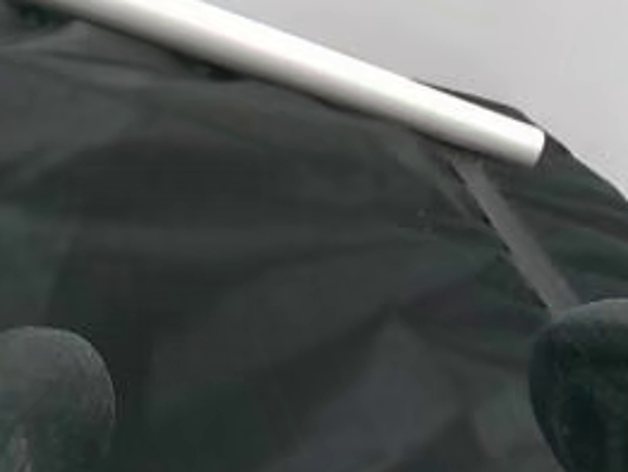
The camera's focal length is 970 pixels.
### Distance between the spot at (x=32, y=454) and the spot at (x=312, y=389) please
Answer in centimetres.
Somewhere around 19.4 cm.

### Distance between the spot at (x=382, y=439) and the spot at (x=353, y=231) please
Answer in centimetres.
Somewhere around 15.5 cm.

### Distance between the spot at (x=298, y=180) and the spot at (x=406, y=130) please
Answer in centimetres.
Somewhere around 17.7 cm.

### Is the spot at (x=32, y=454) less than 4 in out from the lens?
Yes.

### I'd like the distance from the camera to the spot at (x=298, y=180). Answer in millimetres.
438 mm, roughly.

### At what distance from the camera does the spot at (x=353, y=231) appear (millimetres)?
It's 398 mm away.

